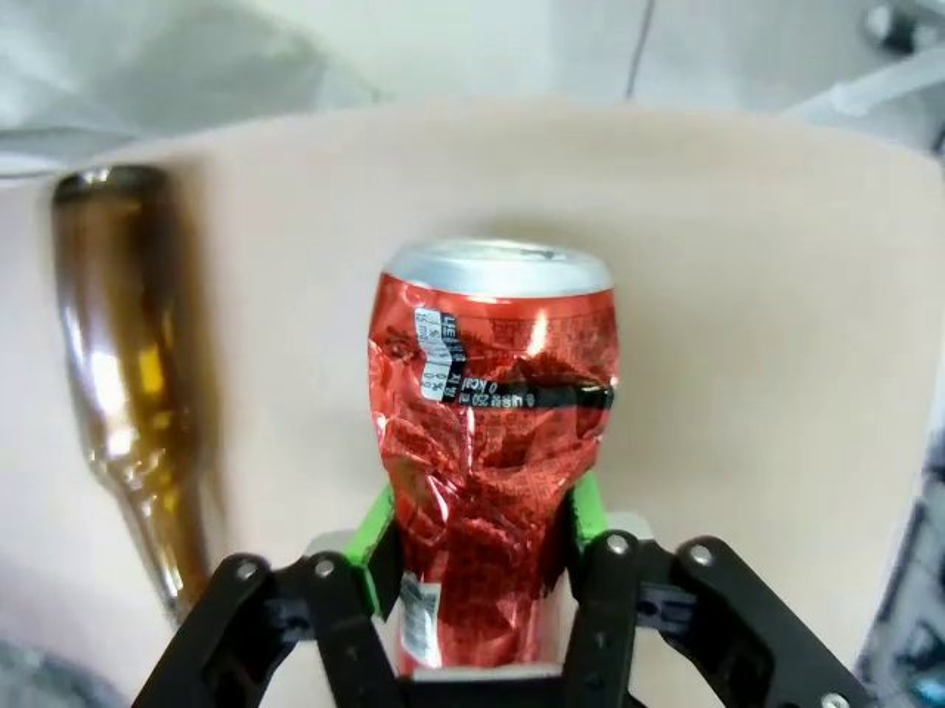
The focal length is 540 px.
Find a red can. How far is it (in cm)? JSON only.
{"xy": [493, 339], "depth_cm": 11.0}
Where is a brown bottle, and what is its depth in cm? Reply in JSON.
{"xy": [123, 309], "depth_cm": 15.9}
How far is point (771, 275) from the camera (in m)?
0.176
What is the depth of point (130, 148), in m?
0.183
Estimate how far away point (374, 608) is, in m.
0.105
